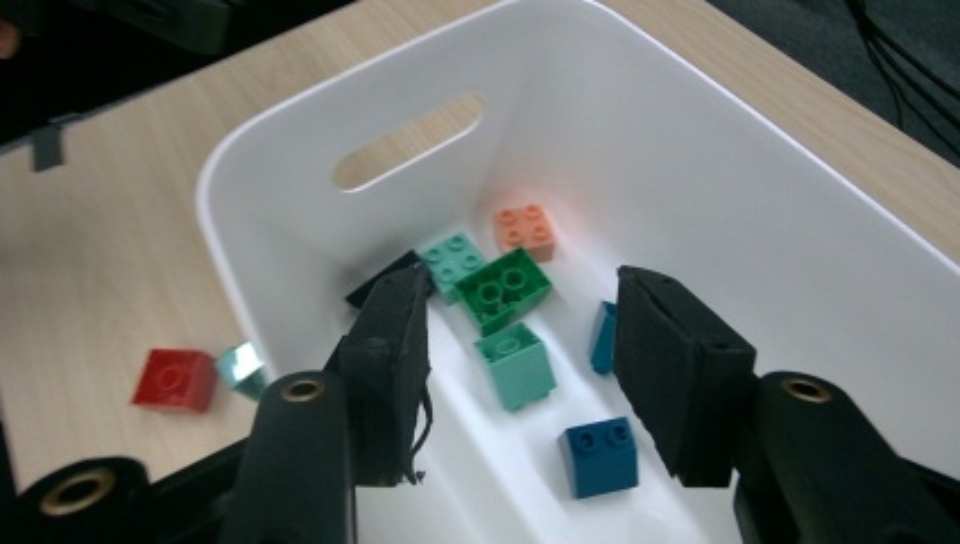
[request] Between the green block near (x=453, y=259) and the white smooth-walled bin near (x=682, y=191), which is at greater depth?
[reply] The green block.
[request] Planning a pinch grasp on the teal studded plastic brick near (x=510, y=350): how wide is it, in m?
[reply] 0.030 m.
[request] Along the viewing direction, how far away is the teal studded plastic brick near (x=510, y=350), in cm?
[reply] 26.1 cm.
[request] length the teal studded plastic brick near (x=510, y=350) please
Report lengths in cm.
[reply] 4.2 cm.
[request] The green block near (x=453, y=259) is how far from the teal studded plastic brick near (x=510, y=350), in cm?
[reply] 6.5 cm.
